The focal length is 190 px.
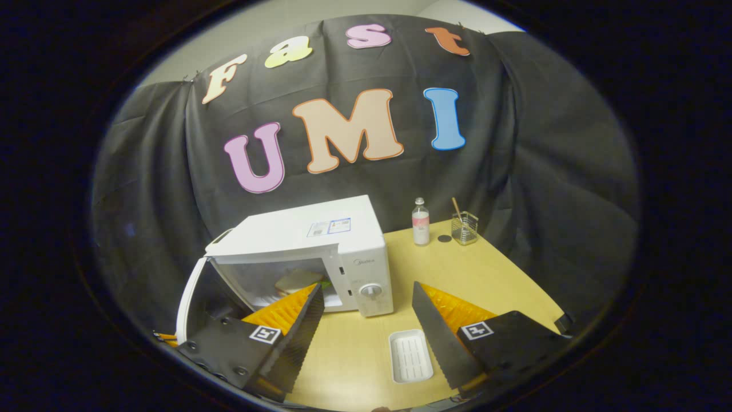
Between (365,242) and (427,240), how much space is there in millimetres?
408

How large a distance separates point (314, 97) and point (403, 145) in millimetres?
399

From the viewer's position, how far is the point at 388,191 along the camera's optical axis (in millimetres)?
708

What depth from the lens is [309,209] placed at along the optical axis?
1.654 feet

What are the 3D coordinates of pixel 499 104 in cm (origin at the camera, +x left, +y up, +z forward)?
(-59.5, 54.2, 50.9)

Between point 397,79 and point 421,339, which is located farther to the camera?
point 397,79

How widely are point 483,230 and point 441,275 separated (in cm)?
50.9

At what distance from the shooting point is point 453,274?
0.471 metres

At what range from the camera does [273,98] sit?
1.707 ft

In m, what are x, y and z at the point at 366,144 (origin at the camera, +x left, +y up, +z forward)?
(0.001, 0.274, 0.625)

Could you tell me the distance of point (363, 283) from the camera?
0.317 m

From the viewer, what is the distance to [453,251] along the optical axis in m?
0.576

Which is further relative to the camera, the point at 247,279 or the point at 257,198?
the point at 257,198

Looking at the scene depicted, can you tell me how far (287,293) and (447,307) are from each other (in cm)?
42.9

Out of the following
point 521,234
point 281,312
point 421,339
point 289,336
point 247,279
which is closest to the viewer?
point 289,336

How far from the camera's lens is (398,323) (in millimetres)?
355

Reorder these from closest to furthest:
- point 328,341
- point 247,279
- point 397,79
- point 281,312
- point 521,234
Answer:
1. point 281,312
2. point 328,341
3. point 247,279
4. point 397,79
5. point 521,234

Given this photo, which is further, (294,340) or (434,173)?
(434,173)

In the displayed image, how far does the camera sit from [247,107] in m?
0.521

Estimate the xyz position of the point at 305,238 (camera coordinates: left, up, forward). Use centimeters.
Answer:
(11.9, -6.2, 33.7)

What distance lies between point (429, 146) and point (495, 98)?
1.505 feet

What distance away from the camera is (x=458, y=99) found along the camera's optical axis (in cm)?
53.9

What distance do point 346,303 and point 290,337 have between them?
1.202 feet
